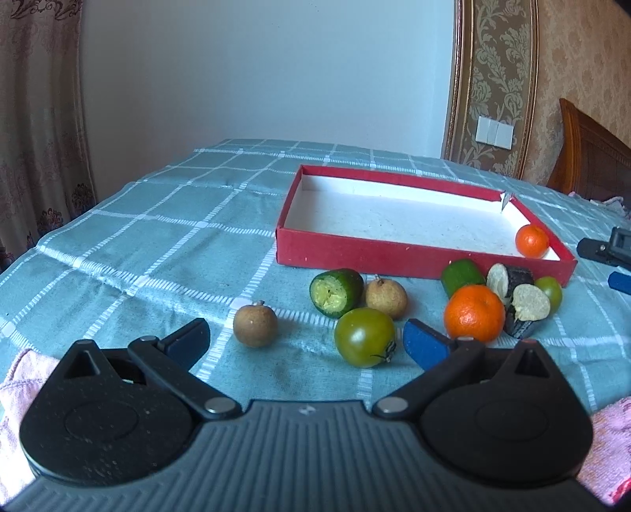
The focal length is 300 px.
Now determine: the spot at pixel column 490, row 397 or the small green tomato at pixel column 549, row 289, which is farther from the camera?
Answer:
the small green tomato at pixel column 549, row 289
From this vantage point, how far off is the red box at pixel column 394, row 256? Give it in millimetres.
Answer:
around 221 mm
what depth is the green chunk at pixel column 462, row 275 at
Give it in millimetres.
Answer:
around 199 mm
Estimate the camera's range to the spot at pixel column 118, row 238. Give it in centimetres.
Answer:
around 26.6 cm
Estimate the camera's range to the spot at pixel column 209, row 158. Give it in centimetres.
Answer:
around 53.9 cm
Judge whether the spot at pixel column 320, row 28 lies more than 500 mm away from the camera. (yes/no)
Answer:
yes
